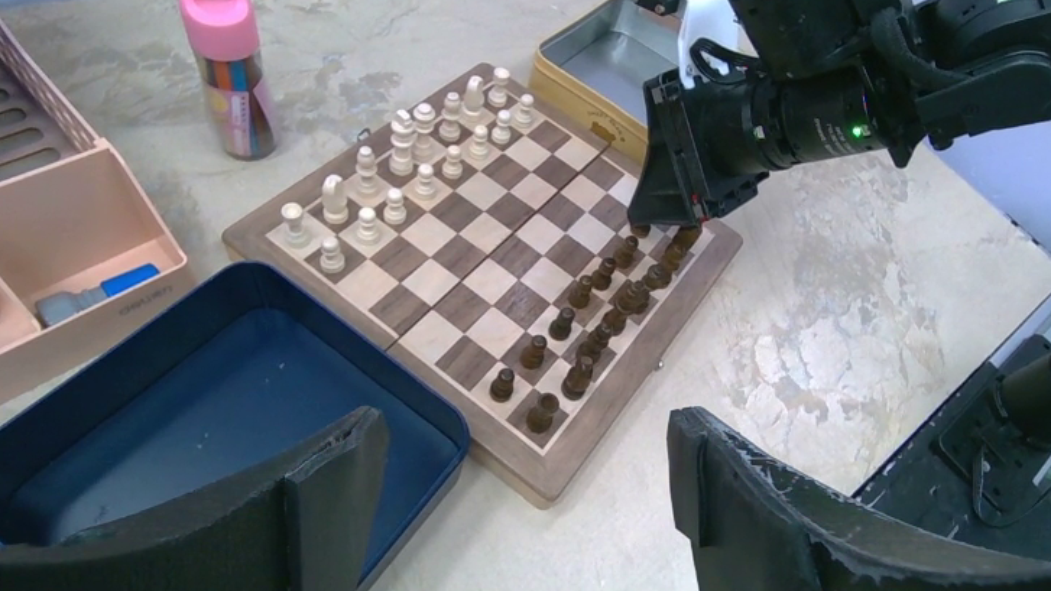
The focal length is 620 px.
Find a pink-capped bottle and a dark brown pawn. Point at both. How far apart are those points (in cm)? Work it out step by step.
Pink-capped bottle: pixel (214, 3), depth ≈ 38.3 cm
Dark brown pawn: pixel (577, 382), depth ≈ 39.8 cm
Difference in the image plane ≈ 32.8 cm
Depth difference = 39.8 - 38.3 = 1.5 cm
Straight-line distance = sqrt(difference in the image plane^2 + depth difference^2) = sqrt(32.8^2 + 1.5^2) = 32.8 cm
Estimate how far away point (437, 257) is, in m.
0.446
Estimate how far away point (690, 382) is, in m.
0.473
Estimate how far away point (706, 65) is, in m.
0.384
